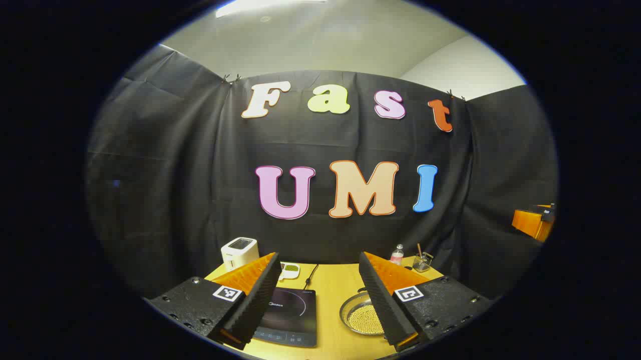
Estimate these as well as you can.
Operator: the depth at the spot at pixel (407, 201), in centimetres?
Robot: Its depth is about 75.9 centimetres.
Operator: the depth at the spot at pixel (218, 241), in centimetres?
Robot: Its depth is about 73.8 centimetres.
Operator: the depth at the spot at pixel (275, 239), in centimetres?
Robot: Its depth is about 77.6 centimetres.
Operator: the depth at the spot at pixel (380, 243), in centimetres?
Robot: Its depth is about 76.3 centimetres.
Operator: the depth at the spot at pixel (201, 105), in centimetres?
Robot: Its depth is about 64.8 centimetres.
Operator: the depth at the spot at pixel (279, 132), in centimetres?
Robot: Its depth is about 78.7 centimetres.
